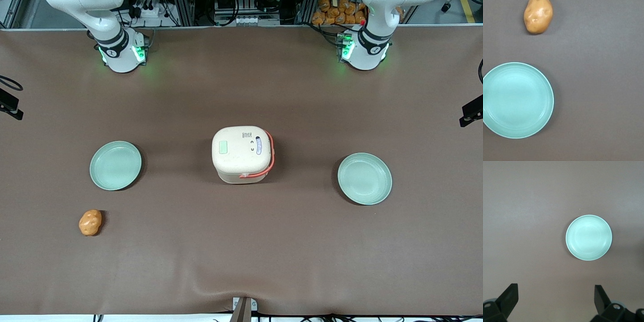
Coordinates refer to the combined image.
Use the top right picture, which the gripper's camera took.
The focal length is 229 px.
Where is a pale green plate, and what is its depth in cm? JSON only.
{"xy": [515, 100], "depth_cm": 59.4}
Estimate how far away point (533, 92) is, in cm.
59.1
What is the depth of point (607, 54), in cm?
58.9
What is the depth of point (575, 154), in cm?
61.8
